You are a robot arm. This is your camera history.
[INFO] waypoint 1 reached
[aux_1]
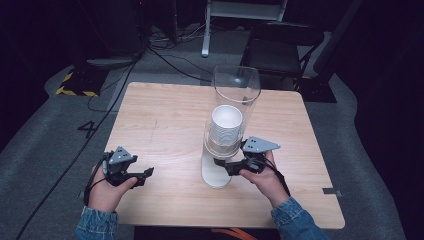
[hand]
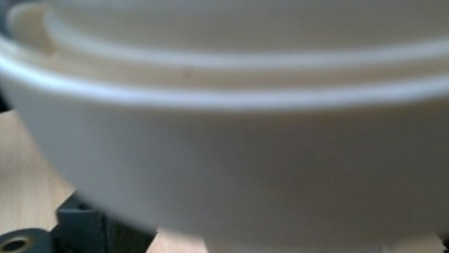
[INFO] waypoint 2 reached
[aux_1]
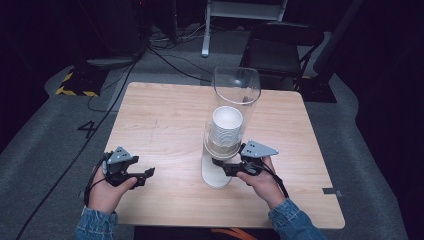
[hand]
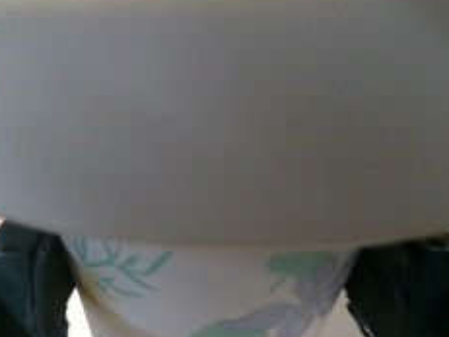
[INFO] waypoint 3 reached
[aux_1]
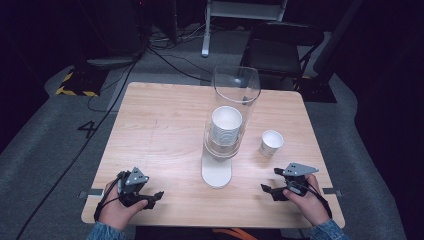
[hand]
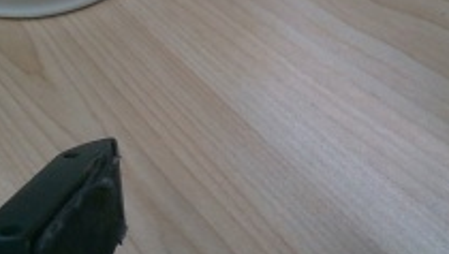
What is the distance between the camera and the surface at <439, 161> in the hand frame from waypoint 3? 13.0 cm
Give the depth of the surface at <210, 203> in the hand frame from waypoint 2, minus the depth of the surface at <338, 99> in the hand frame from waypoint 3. -10.1 cm
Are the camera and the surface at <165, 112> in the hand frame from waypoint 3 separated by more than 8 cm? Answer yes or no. yes
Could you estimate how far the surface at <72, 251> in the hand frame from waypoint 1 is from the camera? 6.9 cm
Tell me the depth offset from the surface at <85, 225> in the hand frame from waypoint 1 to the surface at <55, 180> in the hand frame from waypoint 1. 25.0 cm
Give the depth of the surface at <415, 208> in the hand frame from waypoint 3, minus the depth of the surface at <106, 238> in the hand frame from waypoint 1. 5.5 cm
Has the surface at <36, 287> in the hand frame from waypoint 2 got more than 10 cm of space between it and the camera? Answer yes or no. no
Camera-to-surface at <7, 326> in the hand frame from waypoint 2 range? 6.6 cm
